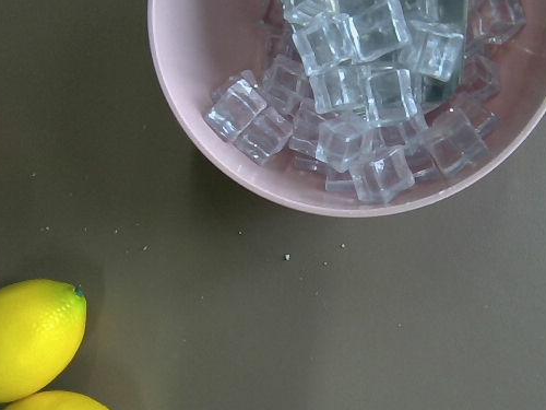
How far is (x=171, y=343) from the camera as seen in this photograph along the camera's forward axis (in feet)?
1.14

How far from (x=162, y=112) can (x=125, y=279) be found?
11.8 cm

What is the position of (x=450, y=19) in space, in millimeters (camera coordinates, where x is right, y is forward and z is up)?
(83, 233, 87)

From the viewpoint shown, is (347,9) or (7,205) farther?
(7,205)

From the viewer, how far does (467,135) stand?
236 millimetres

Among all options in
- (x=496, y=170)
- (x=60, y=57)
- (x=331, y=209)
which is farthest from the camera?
(x=60, y=57)

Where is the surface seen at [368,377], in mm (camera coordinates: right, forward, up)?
(62, 322, -111)

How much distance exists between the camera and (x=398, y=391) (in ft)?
1.04

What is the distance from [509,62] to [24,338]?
1.040 feet

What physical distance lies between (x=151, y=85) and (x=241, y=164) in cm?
13.1

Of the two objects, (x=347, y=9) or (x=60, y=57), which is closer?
(x=347, y=9)

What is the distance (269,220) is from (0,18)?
24.7cm

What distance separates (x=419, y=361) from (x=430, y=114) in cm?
15.9

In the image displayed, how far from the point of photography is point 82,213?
36.1 cm

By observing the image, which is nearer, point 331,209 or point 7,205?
point 331,209

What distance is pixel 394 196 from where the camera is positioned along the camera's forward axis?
0.803 ft

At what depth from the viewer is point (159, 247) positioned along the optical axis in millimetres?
350

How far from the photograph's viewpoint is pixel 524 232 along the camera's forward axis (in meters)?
0.31

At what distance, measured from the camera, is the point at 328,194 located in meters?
0.27

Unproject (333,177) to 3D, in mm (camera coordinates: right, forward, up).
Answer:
(33, 275, 15)

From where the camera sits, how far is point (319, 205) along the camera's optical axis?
0.24 metres

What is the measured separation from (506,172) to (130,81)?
0.26 metres

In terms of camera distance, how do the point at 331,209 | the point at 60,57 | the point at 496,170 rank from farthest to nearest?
the point at 60,57, the point at 496,170, the point at 331,209
